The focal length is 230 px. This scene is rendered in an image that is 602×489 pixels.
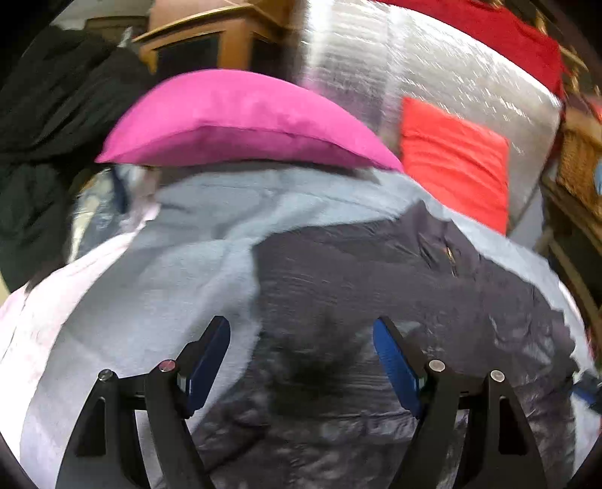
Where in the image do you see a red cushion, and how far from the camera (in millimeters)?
[455, 158], 497 millimeters

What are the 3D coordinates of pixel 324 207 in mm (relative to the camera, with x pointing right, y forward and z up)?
(32, 316, 70)

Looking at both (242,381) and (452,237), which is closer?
(242,381)

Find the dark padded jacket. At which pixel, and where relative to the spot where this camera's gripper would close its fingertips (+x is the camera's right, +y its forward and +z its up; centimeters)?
[395,301], offset (10.0, 9.6, -1.1)

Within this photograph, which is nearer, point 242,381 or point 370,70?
point 242,381

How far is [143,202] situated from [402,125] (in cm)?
71.3

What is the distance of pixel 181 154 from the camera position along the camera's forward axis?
0.238 m

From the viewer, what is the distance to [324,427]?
0.132 metres

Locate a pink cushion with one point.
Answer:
(240,124)

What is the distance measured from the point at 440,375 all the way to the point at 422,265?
23.3 cm

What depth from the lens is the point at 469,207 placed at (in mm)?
479

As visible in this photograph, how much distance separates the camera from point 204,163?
0.297m

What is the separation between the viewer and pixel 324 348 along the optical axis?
7.06 inches

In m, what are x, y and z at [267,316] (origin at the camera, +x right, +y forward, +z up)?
(-0.026, 0.179, -0.047)

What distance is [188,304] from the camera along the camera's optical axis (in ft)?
0.692

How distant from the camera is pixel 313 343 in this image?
0.179 meters

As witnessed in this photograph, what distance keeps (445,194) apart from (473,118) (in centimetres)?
36.8

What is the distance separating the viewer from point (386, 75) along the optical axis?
544mm

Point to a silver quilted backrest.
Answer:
(395,67)

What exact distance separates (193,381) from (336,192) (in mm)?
306

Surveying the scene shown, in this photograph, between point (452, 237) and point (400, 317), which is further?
point (452, 237)
